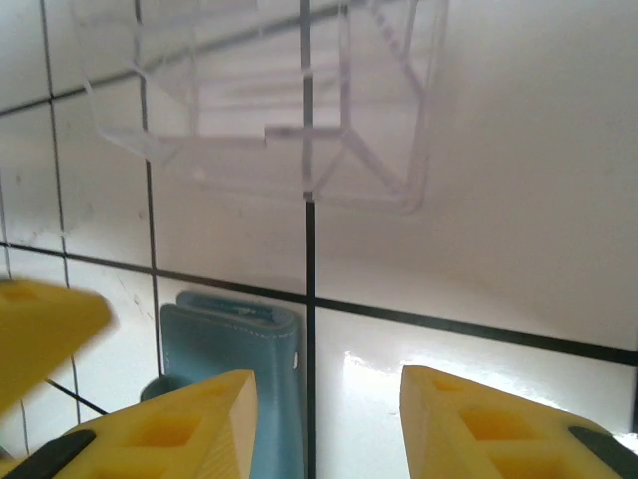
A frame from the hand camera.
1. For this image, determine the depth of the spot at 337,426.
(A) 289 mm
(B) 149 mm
(B) 149 mm
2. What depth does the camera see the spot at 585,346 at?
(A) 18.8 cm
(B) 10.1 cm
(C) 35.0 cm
(B) 10.1 cm
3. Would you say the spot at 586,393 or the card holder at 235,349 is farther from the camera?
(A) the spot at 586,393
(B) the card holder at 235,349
(B) the card holder at 235,349
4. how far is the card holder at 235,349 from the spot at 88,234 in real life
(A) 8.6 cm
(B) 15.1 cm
(B) 15.1 cm
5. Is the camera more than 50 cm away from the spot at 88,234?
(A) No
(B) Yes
(A) No
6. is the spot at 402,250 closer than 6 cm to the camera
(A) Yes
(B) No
(B) No
